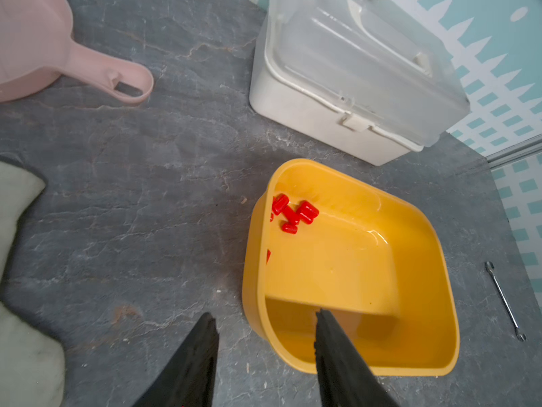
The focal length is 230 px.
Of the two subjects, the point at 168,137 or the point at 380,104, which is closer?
the point at 168,137

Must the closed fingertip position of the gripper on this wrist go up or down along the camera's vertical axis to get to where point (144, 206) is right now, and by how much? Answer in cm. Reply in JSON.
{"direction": "up", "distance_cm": 4.6}

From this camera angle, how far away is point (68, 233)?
167 mm

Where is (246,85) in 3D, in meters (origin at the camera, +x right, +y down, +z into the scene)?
(-0.033, -0.151, 0.305)

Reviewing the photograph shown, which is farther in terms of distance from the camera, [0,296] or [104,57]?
[104,57]

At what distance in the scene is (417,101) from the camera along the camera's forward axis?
0.266 m

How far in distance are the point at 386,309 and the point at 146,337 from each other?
0.274m

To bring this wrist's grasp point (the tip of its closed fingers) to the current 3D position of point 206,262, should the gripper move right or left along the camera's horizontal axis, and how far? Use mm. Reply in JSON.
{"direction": "left", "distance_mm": 56}

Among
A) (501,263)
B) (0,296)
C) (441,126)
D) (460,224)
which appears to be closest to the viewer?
(0,296)

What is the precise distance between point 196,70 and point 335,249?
26.8cm

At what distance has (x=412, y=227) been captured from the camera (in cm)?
30.3

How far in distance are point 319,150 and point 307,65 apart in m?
0.123

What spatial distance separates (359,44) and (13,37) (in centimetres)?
30.6

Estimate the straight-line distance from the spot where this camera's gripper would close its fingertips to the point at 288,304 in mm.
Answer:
147

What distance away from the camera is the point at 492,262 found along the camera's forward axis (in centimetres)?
49.1

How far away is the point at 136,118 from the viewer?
21.8cm

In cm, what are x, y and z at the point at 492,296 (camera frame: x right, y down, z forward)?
(41.4, 16.3, 44.6)

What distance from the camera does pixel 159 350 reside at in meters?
0.174

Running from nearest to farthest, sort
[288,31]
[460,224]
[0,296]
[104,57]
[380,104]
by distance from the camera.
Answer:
1. [0,296]
2. [104,57]
3. [288,31]
4. [380,104]
5. [460,224]

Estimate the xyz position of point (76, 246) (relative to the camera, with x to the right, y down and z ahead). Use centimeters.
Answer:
(-14.9, 3.0, 16.7)

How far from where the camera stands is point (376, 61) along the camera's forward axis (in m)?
0.229

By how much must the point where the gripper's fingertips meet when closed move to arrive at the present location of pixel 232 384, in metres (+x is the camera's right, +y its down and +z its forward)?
(-0.029, 0.093, 0.095)

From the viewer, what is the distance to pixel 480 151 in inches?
27.54

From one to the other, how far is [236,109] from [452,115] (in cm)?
26.4

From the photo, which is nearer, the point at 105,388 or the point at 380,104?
the point at 105,388

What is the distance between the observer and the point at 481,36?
0.435 metres

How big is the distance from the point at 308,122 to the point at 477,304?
1.378 feet
